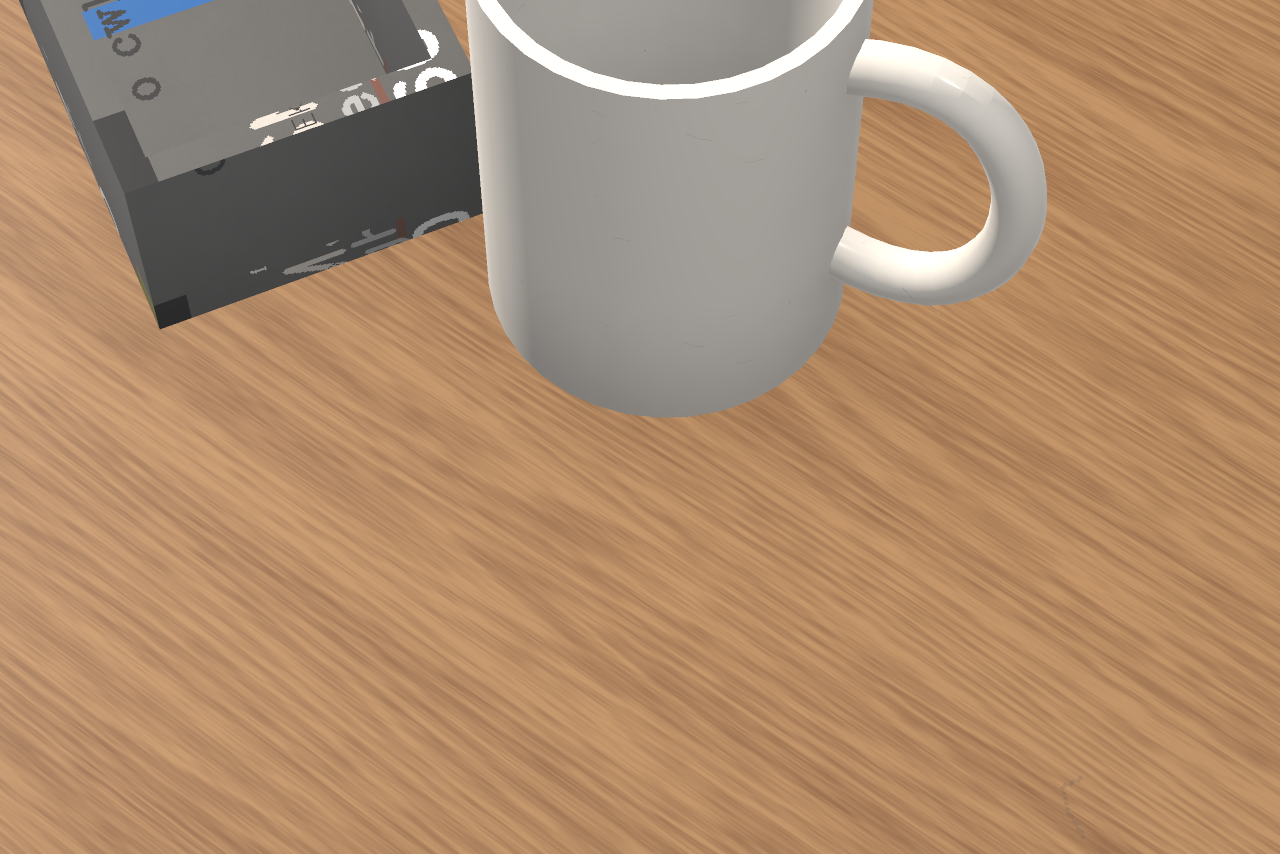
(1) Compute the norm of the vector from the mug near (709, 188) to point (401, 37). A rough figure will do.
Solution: about 4 inches
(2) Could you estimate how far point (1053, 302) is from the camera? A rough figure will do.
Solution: about 23 inches
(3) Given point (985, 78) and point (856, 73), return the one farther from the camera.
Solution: point (985, 78)
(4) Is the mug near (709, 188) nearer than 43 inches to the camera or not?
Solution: yes
